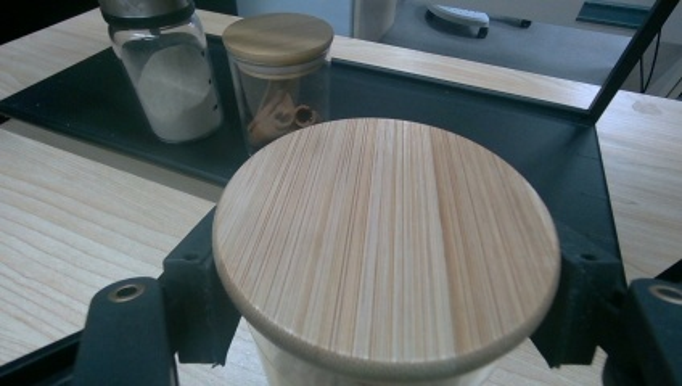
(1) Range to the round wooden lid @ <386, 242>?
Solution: approx. 6.8 centimeters
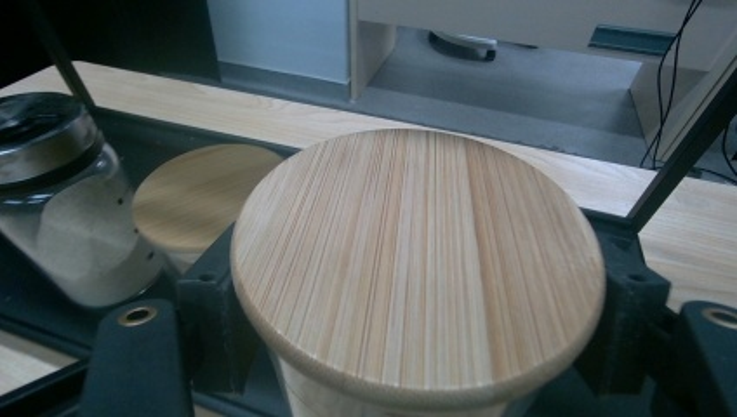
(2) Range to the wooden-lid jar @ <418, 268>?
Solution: approx. 6.6 centimeters
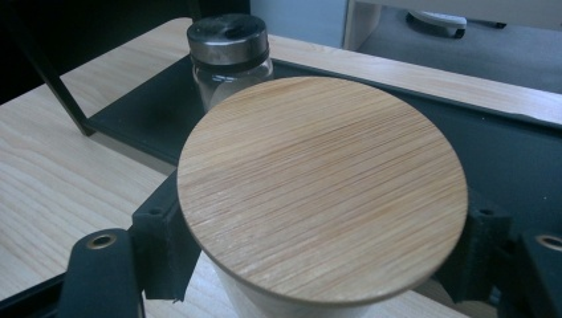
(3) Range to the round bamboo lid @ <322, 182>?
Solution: approx. 6.9 centimeters
